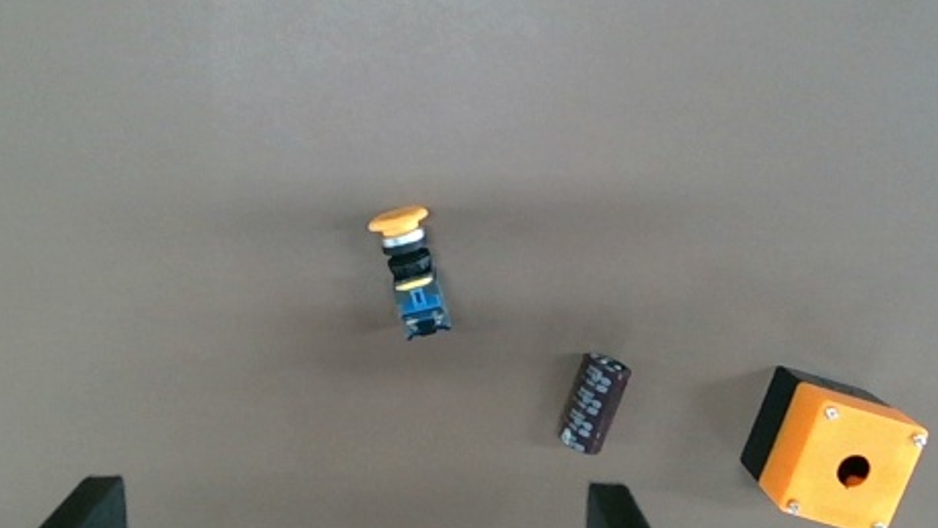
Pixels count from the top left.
What's the horizontal offset of the orange-capped button at pixel (411,269) from the tool tip in this view? 0.4 inches to the right
Straight-line distance, gripper fingertips to the dark cylinder at pixel (597,401)? 14.8 inches
Need depth of the orange-capped button at pixel (411,269) from the camera. 19.5 inches
